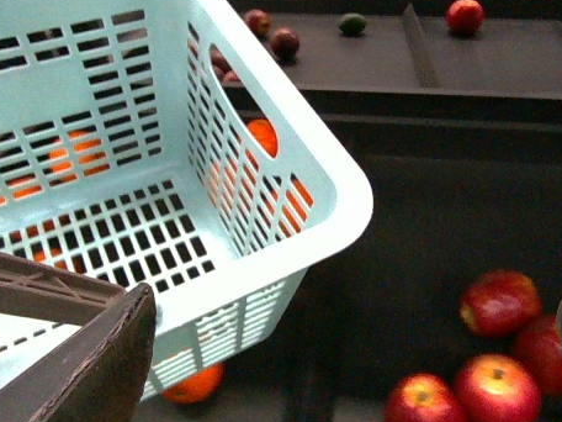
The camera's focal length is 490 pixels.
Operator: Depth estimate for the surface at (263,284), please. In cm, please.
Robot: 20.6
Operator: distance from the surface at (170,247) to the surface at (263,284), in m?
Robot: 0.245
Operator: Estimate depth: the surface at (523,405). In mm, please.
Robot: 429
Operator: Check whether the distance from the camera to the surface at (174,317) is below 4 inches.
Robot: No.
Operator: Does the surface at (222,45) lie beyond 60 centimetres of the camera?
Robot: No.
